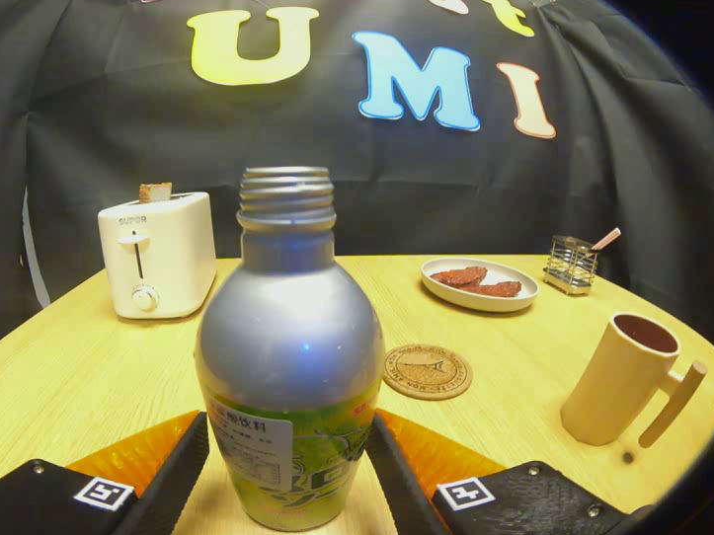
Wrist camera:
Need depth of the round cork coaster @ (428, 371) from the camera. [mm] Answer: 272 mm
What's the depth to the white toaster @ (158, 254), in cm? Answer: 28.7 cm
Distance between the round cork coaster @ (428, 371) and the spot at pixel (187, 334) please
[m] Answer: 0.243 m
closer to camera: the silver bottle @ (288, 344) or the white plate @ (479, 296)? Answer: the silver bottle
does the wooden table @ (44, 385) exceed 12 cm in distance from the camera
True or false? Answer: true
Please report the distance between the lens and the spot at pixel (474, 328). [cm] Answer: 36.9 cm
